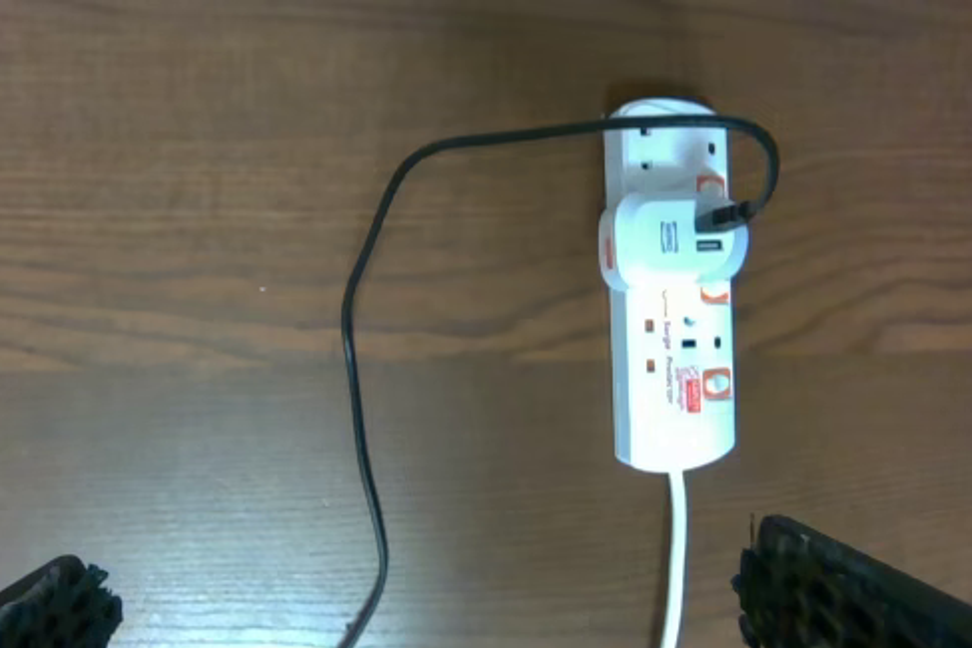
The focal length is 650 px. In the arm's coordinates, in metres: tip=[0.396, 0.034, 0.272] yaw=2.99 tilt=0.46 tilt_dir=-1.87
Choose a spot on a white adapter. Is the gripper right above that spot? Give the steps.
White adapter: pixel (669, 262)
Spot straight below the gripper: (366, 429)
Offset right in the image ~ 0.151 m
Offset up in the image ~ 0.089 m
Image right, in the arm's axes = (cos(yaw), sin(yaw)) = (cos(2.99), sin(2.99)) = (-0.989, 0.151)
Image up, in the arm's axes = (-sin(yaw), cos(yaw)) = (-0.151, -0.989)
Move = offset right * image right + offset up * image up = 0.151 * (-0.989, 0.151) + 0.089 * (-0.151, -0.989) = (-0.163, -0.065) m
Target = tip + move = (0.396, 0.034) + (-0.163, -0.065) = (0.233, -0.031) m
Length of the move = sqrt((-0.163)**2 + (-0.065)**2) = 0.175 m
Lined up (within 0.02 m)? 0.175 >= 0.02, so no
